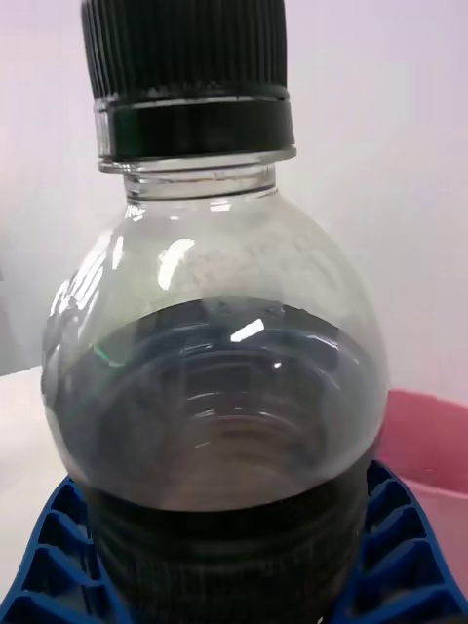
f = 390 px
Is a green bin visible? No
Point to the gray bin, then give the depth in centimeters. Not in this picture
